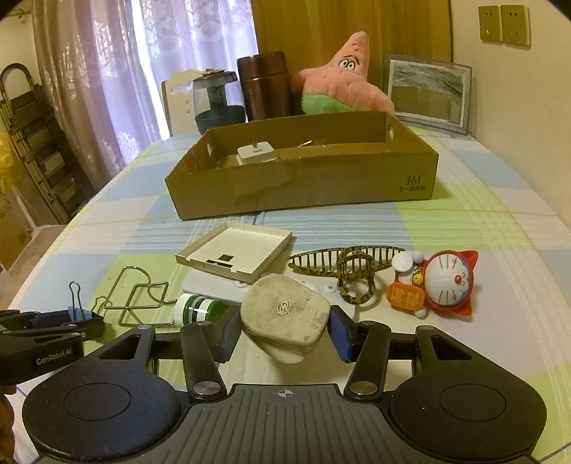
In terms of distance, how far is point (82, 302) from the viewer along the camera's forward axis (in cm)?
23.9

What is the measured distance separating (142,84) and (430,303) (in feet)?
5.80

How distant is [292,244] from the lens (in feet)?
0.90

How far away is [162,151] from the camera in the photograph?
588 millimetres

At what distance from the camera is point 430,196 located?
0.30 m

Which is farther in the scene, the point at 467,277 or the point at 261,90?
the point at 261,90

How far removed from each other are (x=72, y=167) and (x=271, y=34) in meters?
2.08

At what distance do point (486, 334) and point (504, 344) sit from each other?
19 millimetres

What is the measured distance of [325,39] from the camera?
0.49 metres

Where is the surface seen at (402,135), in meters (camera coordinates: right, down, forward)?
(0.185, -0.175, 0.363)

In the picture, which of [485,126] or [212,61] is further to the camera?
[212,61]

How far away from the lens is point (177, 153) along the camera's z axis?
1.818ft

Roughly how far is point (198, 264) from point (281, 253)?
82mm

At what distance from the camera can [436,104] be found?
0.47 meters

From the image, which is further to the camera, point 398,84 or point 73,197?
point 73,197

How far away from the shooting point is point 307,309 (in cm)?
12.8

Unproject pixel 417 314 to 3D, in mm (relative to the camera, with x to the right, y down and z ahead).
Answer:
(104, 53, 186)
